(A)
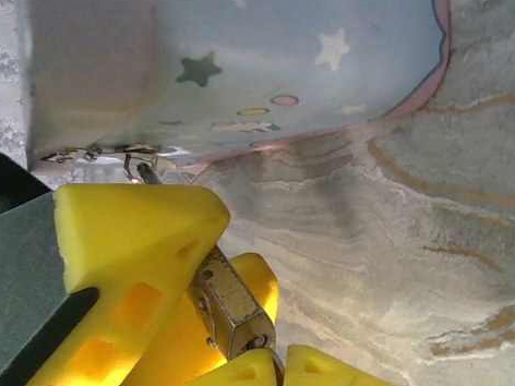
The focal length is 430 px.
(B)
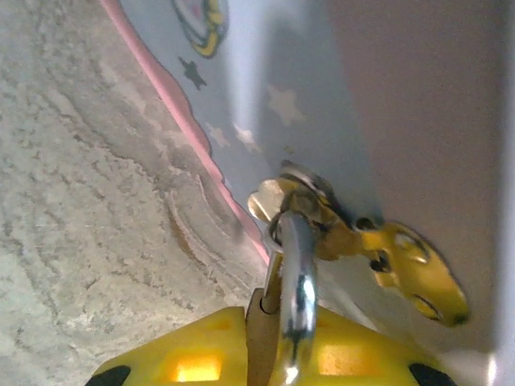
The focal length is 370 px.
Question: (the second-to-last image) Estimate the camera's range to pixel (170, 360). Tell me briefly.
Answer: Estimated at 11.4 cm.

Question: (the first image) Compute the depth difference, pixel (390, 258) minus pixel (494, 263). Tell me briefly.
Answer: Close to 2.3 cm.

